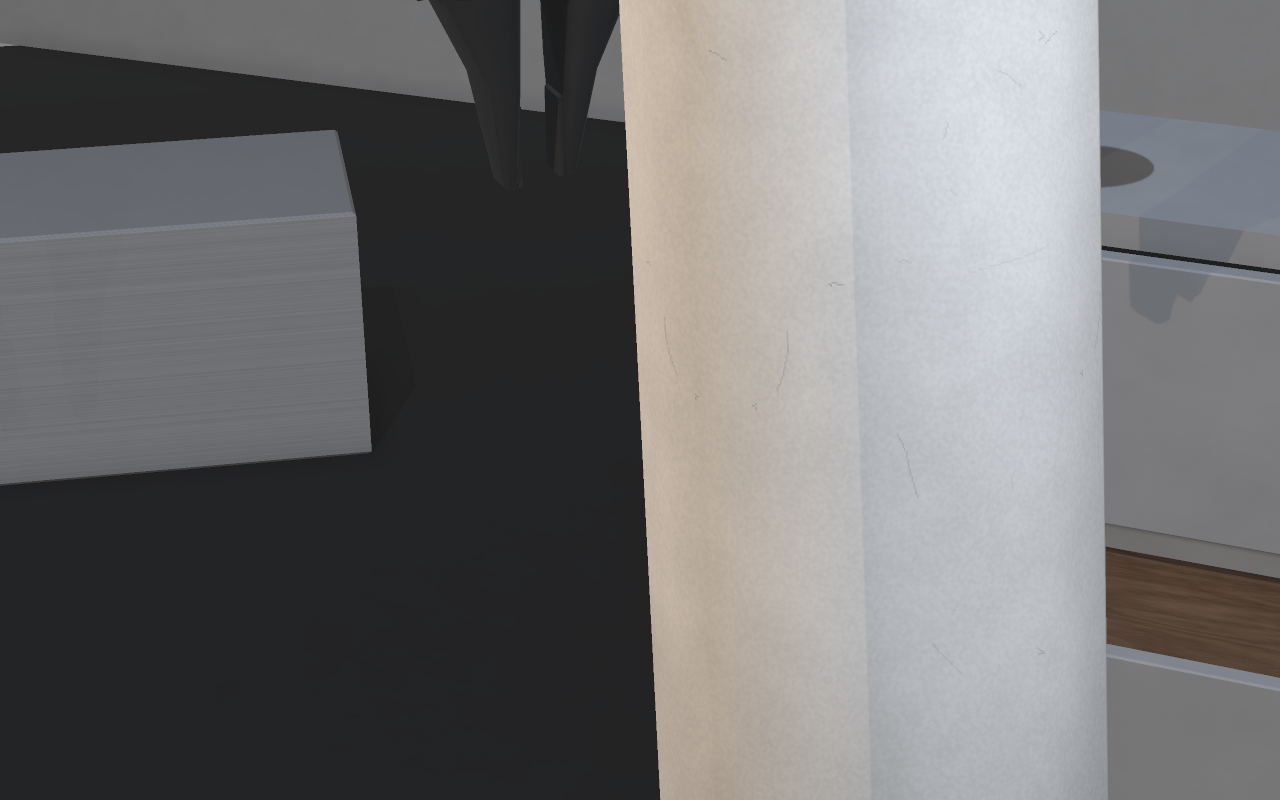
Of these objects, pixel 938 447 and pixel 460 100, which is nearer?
pixel 938 447

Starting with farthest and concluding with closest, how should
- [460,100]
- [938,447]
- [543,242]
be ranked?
[460,100]
[543,242]
[938,447]

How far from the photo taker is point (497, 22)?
0.875 metres

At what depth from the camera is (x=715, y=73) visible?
41.3 centimetres

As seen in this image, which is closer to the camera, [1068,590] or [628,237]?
[1068,590]

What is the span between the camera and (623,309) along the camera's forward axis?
3566 millimetres

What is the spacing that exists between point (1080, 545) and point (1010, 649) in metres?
0.022

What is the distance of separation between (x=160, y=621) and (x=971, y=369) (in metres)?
2.453

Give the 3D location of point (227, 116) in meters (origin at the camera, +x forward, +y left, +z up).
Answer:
(4.372, 0.656, 0.451)

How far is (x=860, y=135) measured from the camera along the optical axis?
1.332 ft

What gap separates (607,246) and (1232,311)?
97.32 inches

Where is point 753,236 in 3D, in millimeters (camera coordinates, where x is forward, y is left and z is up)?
(415, -17, 25)

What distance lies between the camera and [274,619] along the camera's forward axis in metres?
2.796

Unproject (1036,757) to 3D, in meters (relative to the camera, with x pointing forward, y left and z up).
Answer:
(0.435, -0.063, -0.057)

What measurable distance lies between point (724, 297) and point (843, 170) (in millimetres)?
28

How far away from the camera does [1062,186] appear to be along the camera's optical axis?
421 millimetres

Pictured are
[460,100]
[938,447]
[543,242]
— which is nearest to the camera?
[938,447]

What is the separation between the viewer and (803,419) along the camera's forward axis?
0.419 m

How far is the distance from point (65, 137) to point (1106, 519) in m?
3.128

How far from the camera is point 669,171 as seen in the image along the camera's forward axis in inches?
16.71

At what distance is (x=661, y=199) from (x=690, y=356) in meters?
0.025

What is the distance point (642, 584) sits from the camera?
9.351 feet

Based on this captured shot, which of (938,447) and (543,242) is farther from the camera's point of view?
(543,242)
